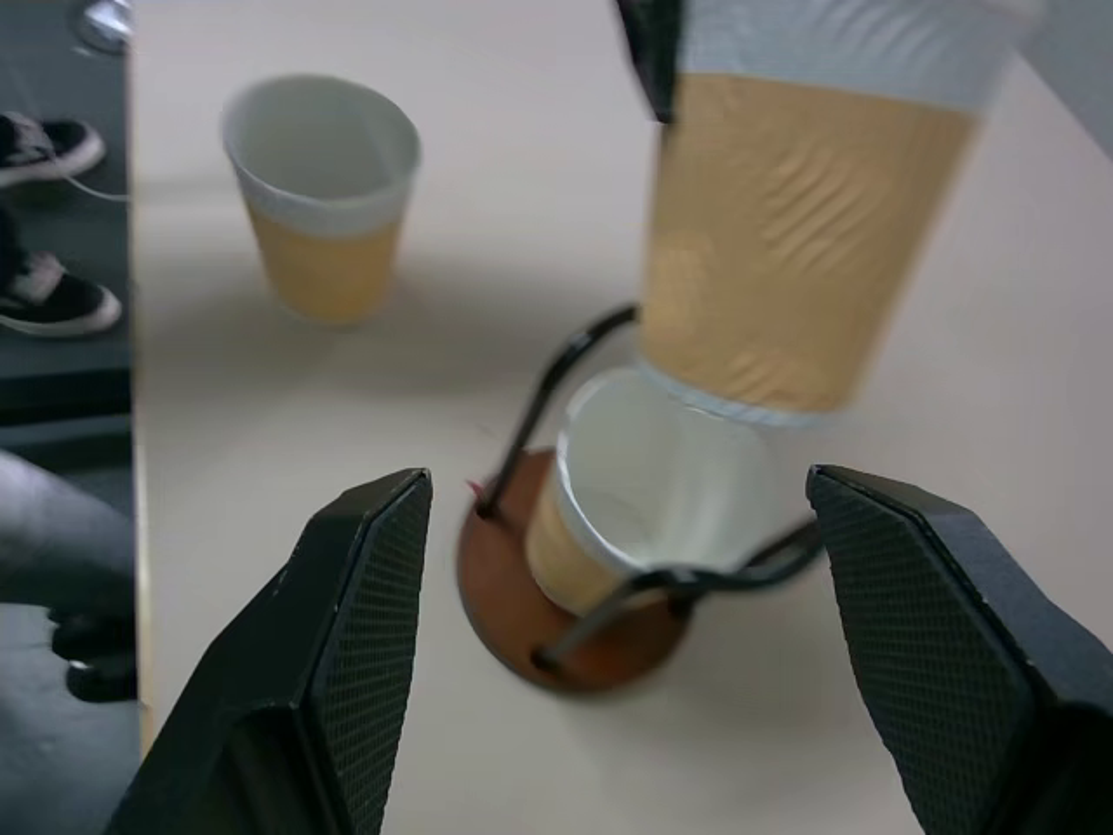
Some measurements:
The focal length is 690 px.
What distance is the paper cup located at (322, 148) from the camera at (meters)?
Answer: roughly 0.295 m
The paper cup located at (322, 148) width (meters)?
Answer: roughly 0.068 m
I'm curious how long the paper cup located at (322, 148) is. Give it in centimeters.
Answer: roughly 10.0 cm
